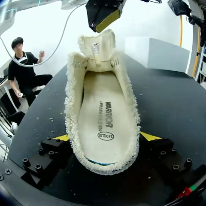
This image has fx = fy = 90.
the point at 60,122 → the insole near 101,116 length: 81 mm.
the insole near 101,116 depth (from camera): 118 mm.
measured depth of the point at 92,26: 84 mm.
farther-by the point at 59,111 vs the point at 123,133: 74 mm.
estimated 3D distance, the point at 59,111 to the point at 123,133: 135 mm.
